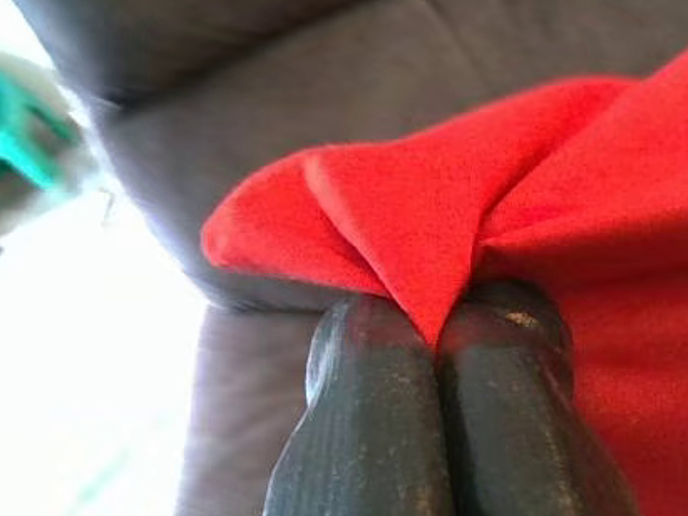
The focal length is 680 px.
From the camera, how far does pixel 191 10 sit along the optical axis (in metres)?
0.450

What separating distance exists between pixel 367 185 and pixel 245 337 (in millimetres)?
474

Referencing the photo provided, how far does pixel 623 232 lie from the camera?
0.086 metres

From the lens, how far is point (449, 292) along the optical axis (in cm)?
8.0

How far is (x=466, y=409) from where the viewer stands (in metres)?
0.063

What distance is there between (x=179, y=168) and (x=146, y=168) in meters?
0.028

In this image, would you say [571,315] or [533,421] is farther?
[571,315]

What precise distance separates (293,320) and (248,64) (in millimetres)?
196

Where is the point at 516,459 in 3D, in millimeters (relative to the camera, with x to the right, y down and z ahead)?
(15, 17, 58)

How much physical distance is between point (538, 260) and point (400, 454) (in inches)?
1.62

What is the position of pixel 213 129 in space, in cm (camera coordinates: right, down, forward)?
(-9.2, -9.0, 48.7)

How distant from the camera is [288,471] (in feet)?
0.200

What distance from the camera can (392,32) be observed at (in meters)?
0.463

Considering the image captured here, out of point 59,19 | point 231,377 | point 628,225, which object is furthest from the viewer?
point 231,377

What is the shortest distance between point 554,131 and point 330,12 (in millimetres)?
392

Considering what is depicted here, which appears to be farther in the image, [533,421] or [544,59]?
[544,59]

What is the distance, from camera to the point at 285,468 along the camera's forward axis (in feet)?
0.204

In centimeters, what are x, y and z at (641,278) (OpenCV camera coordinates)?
(4.1, 0.3, 9.1)

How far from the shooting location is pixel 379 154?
0.090m

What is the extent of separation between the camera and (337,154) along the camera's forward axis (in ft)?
0.294

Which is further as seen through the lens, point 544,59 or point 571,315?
point 544,59

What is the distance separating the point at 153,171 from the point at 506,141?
0.442 metres

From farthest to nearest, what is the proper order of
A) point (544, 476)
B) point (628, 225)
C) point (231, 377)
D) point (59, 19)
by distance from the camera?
point (231, 377), point (59, 19), point (628, 225), point (544, 476)
